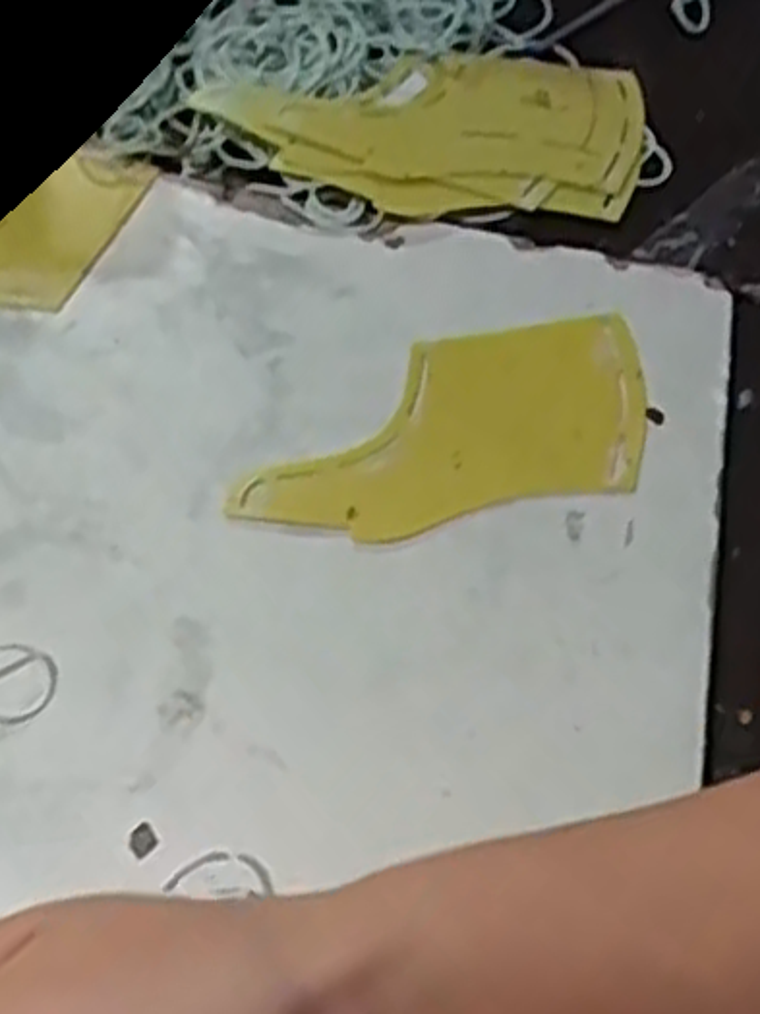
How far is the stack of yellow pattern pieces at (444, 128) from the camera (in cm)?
49.7
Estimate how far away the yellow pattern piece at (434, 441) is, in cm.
42.7
